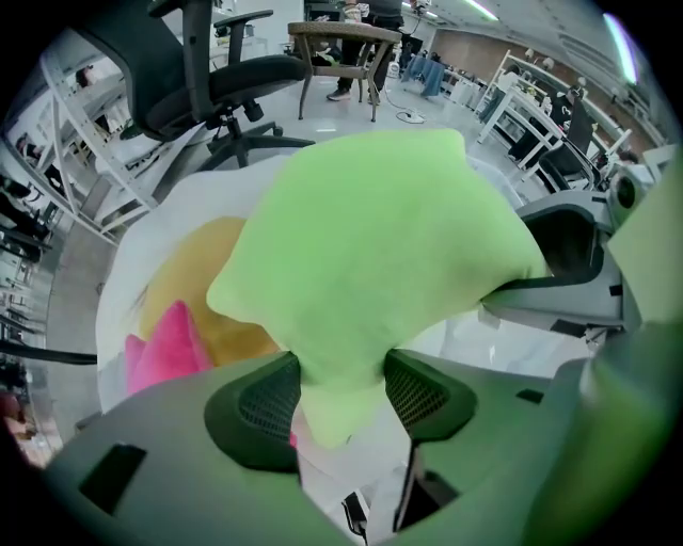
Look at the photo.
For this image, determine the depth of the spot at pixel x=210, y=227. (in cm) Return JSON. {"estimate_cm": 28.1}
